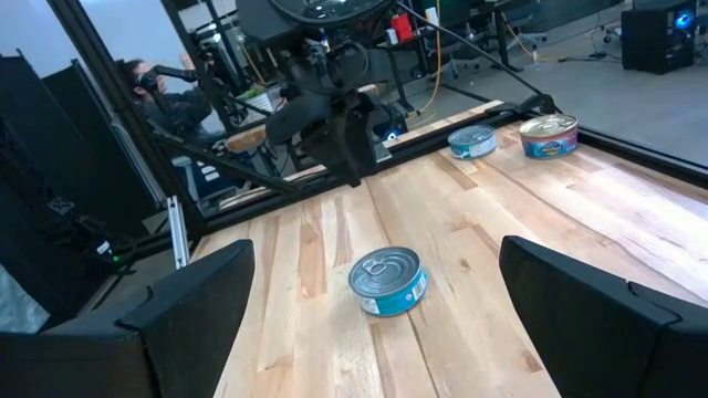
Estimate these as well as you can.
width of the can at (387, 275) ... 79 millimeters
